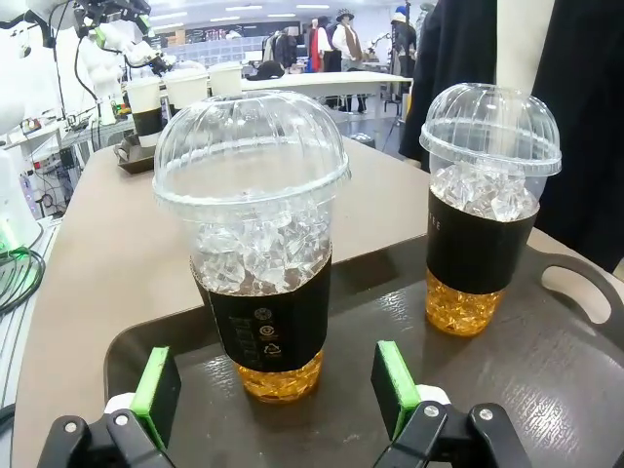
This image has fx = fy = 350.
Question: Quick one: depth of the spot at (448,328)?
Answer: 25.5 cm

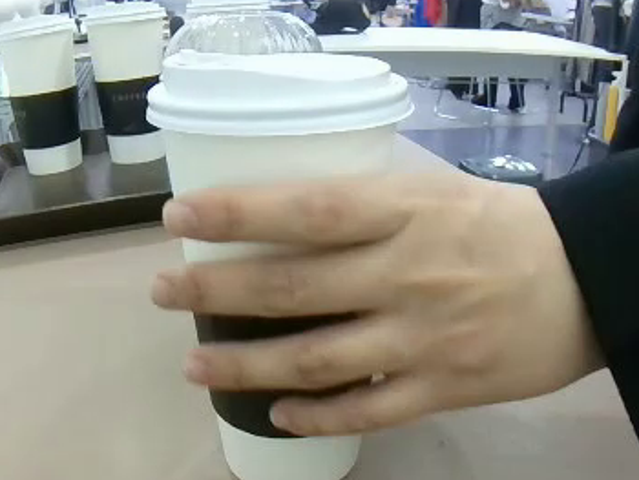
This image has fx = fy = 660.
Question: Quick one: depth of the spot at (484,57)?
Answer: 201.2 cm

